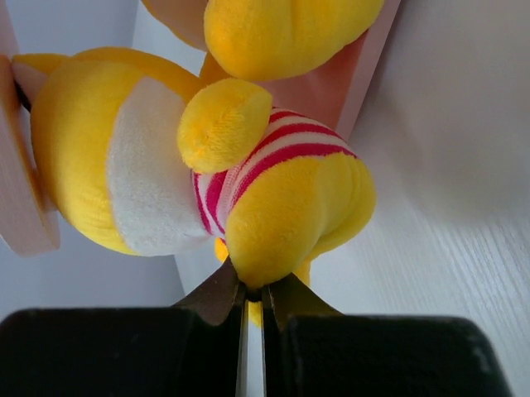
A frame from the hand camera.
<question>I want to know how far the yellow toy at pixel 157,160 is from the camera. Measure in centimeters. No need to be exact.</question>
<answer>It's 13 cm away.</answer>
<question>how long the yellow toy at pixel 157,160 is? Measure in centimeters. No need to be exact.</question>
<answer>It's about 14 cm long.</answer>
